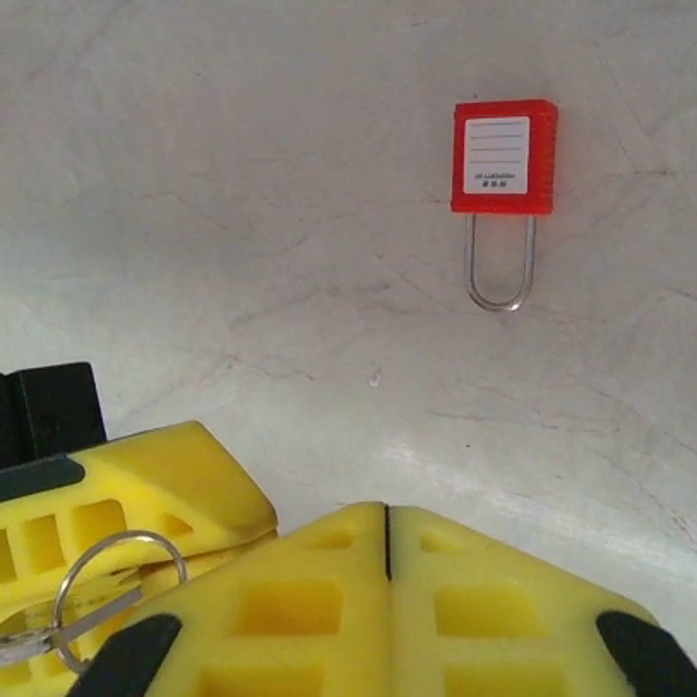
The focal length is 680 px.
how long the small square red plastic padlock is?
about 8.9 cm

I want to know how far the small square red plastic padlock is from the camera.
about 26.8 cm

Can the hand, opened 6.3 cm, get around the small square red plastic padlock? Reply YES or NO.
YES

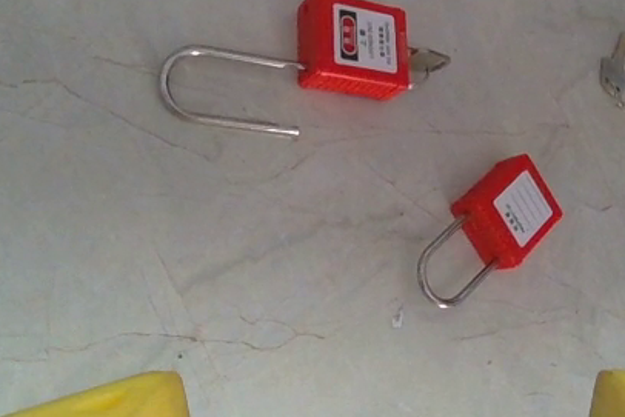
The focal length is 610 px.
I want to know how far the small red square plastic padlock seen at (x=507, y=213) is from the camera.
about 28.4 cm

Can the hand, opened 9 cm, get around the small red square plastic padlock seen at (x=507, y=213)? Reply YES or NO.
YES

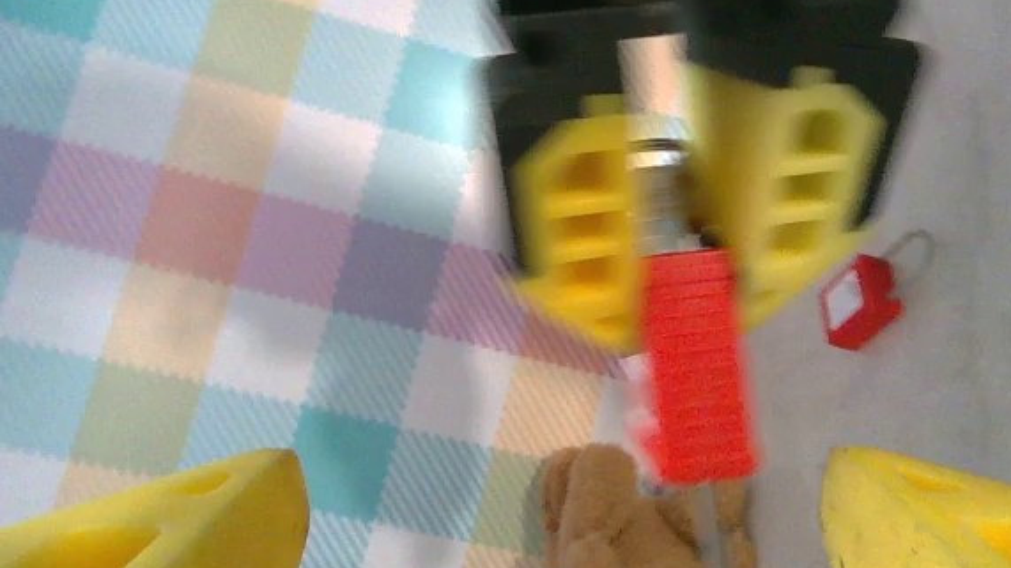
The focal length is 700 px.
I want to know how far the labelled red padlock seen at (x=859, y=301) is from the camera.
about 39.2 cm

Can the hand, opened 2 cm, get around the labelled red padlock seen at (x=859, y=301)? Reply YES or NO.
NO

